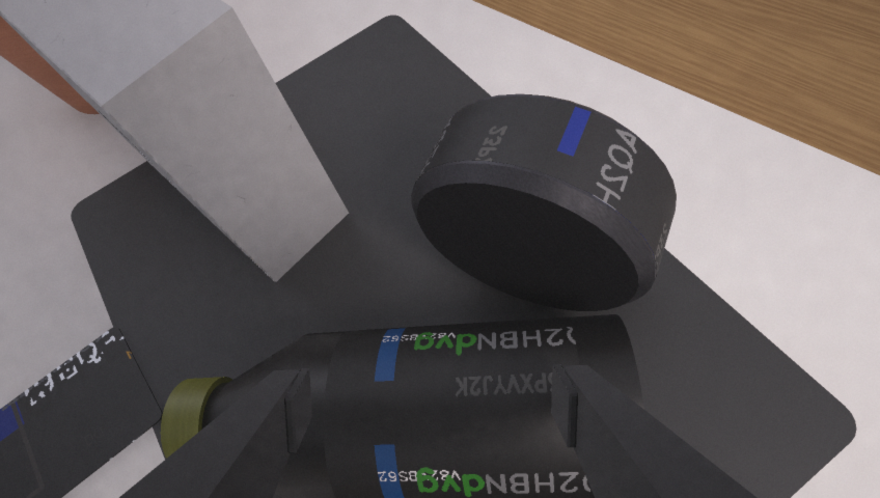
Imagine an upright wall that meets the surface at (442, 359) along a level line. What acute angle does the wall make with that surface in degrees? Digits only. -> 70
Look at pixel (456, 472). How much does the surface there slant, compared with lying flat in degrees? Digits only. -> 48
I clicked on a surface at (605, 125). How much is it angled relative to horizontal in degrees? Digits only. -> 21
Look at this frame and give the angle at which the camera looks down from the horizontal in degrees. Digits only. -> 60
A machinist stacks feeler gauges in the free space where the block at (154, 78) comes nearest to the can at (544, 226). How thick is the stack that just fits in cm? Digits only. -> 4.9
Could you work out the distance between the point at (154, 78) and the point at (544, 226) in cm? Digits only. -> 11.9
